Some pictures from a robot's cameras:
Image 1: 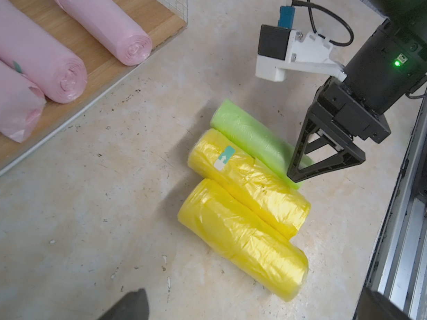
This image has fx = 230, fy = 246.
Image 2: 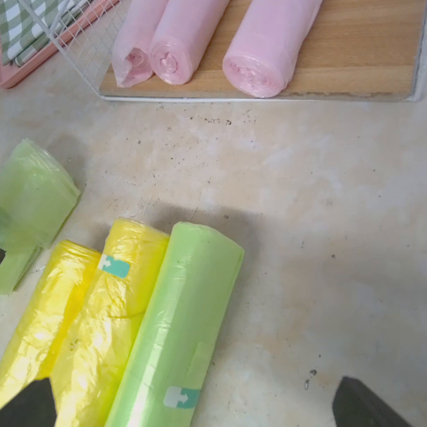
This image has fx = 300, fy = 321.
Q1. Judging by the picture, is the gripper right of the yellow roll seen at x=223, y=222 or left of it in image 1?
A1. Right.

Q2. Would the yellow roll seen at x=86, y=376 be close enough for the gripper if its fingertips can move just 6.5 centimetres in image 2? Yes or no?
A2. No.

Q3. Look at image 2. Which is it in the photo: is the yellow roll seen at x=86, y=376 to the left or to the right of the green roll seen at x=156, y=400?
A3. Left.

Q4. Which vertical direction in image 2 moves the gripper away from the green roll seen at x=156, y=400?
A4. Up.

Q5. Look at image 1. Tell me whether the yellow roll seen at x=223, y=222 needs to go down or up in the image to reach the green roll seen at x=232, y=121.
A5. Up.

